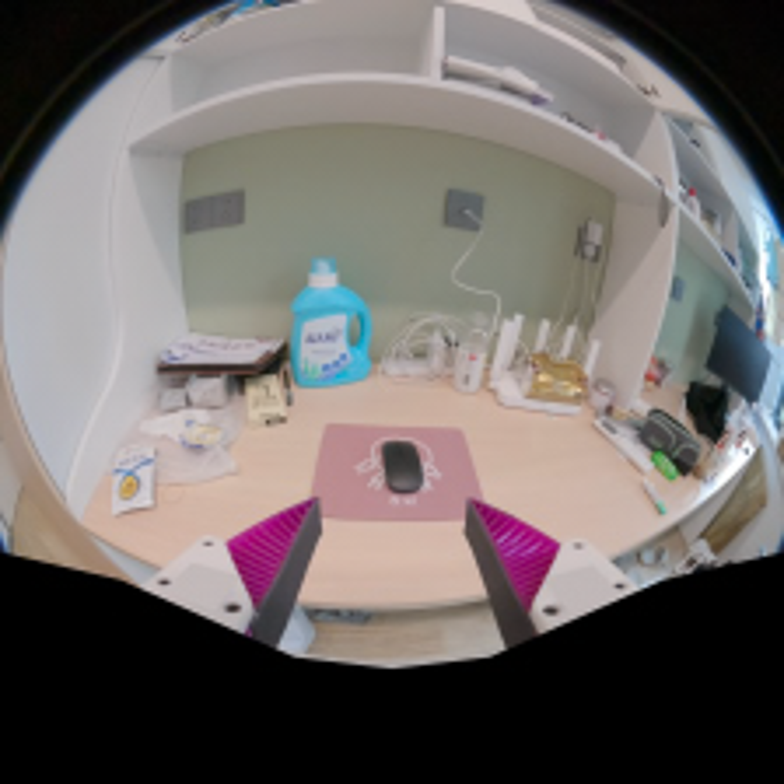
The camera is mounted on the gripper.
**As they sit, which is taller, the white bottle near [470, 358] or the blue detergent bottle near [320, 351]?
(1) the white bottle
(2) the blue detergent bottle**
(2) the blue detergent bottle

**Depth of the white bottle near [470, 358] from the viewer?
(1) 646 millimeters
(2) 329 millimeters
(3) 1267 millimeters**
(1) 646 millimeters

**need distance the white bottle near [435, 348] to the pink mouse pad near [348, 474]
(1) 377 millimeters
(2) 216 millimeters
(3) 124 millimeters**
(1) 377 millimeters

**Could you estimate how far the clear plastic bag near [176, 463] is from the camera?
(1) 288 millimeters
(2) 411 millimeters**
(2) 411 millimeters

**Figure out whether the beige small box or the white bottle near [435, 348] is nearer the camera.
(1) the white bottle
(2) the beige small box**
(2) the beige small box

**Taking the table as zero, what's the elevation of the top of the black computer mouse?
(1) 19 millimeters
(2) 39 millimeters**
(1) 19 millimeters

